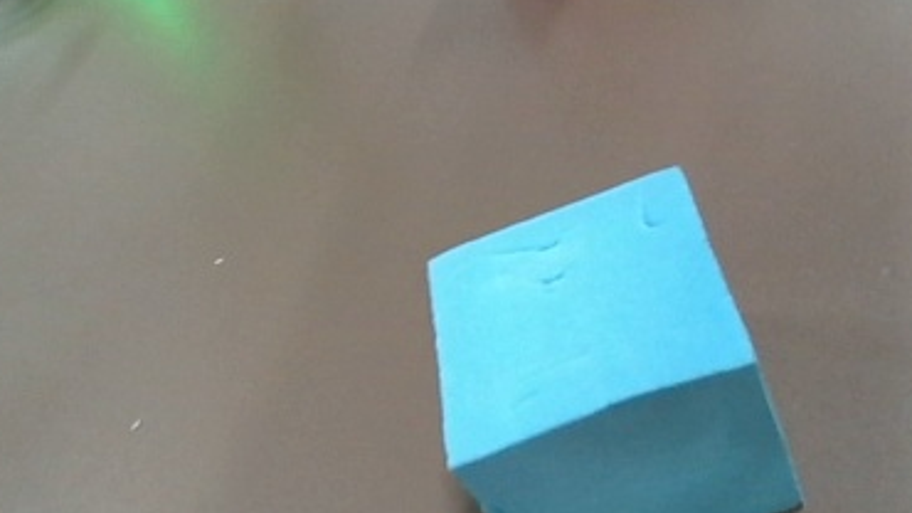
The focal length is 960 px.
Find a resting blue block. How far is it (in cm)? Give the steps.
Location: (610, 422)
Edges: (445, 440), (745, 333)
Size in pixels = √((745 − 445)² + (440 − 333)²) = 319 px
Physical size ≈ 6.3 cm
Depth = focal length × physical size ÷ size in pixels = 960 × 6.3 ÷ 319 = 19.0 cm
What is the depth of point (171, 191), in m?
0.398
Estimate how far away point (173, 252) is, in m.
0.368
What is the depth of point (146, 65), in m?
0.484
